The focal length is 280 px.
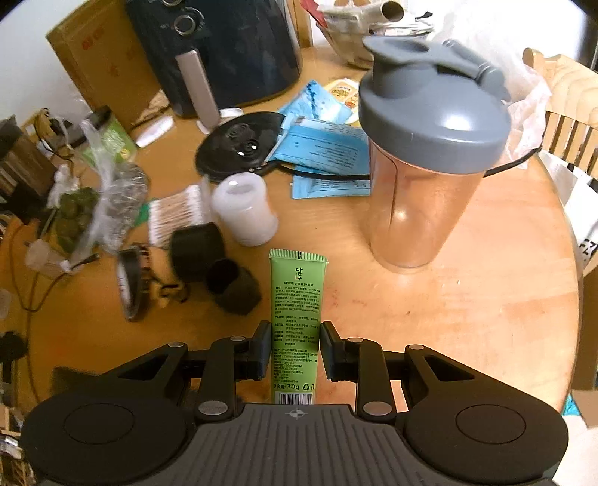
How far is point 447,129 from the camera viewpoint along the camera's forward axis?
0.093 m

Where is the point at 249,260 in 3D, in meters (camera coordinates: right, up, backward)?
(-0.047, 0.006, -0.259)

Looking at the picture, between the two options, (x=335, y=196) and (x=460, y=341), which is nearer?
(x=460, y=341)

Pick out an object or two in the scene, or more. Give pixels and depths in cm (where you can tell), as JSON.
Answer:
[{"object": "white bottle", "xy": [243, 212]}, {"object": "green tube", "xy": [296, 310], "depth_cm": 12.8}, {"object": "grey lid", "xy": [430, 150]}]

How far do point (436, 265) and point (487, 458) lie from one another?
0.655 feet

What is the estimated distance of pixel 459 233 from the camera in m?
0.226

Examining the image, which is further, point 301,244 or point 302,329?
point 301,244

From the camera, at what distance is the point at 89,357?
0.808 feet

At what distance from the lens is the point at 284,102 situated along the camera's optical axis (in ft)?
1.185

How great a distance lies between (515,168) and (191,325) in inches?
15.21

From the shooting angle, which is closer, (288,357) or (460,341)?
(288,357)

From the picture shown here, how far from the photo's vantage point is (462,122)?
90 mm

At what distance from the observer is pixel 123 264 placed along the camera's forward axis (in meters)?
0.234

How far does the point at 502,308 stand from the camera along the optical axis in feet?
0.619

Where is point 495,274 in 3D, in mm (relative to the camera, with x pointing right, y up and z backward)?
(168, -7, -202)

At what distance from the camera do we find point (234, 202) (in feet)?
0.741

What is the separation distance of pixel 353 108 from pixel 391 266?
231mm

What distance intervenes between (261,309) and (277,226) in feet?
0.260
